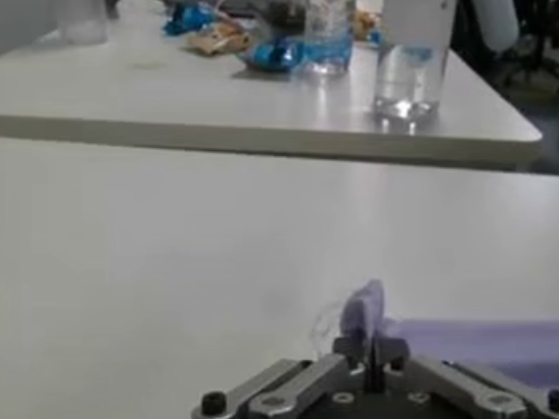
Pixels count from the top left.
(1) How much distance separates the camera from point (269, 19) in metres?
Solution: 0.828 m
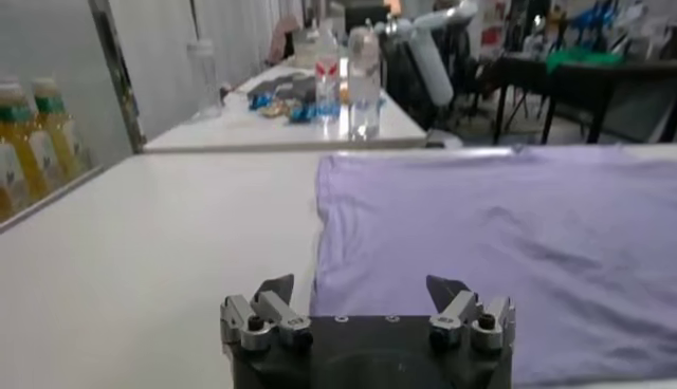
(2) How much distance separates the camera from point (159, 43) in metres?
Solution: 2.198 m
